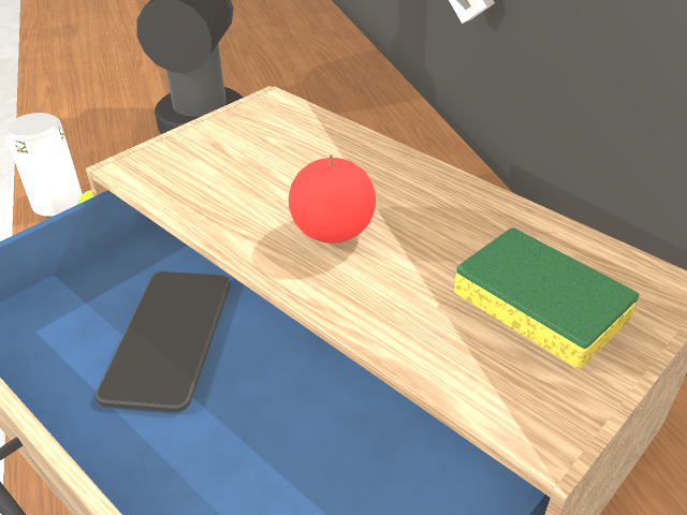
**Q: distance between the phone at [165, 343] and the sponge at [545, 295]?
Options: 0.319 m | 0.156 m**
0.319 m

**Given 1 m, is the can at [44, 162] nearer the camera than that?
Options: Yes | No**
Yes

**how far is it the can at [44, 162] to the spot at [190, 88]
Options: 0.254 m | 0.133 m**
0.254 m

